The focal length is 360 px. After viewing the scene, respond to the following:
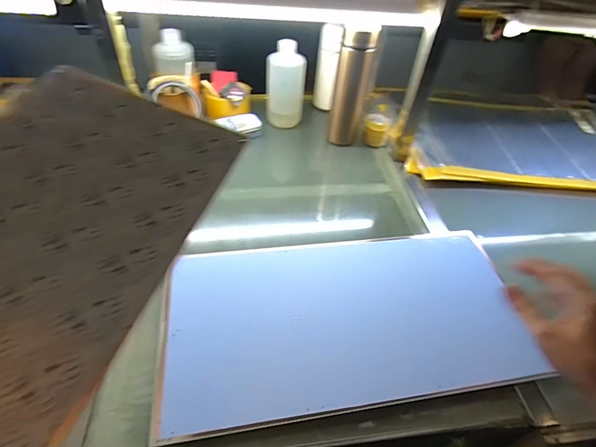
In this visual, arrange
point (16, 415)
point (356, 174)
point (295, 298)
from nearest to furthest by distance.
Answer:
point (16, 415) < point (295, 298) < point (356, 174)

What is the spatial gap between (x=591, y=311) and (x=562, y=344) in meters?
0.037

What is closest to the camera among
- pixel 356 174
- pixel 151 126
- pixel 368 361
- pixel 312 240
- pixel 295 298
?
pixel 151 126

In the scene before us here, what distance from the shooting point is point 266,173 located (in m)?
0.871

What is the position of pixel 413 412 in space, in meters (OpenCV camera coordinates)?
(0.129, 0.210, 0.398)

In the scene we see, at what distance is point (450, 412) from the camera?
403 mm

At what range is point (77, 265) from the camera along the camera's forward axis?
0.979 feet

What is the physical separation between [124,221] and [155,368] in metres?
0.182

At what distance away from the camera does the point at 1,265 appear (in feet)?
0.944

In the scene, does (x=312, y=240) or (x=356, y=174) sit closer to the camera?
(x=312, y=240)

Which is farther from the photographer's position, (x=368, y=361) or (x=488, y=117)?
(x=488, y=117)

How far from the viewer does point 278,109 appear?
0.793 meters

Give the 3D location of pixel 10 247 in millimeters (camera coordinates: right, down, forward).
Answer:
(-239, 20, 298)

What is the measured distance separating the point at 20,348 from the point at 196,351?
0.198m

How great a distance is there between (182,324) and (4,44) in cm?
150.9

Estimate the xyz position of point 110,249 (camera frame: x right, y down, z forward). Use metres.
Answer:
(-0.163, 0.022, 0.312)

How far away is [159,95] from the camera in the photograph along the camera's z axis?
2.173 feet

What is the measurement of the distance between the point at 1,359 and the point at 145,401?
0.165 metres

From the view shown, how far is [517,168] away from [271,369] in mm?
682

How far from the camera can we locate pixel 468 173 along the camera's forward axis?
72.0 centimetres

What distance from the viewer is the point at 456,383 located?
0.420 metres

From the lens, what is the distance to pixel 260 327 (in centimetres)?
46.3

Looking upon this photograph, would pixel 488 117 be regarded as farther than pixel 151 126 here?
Yes
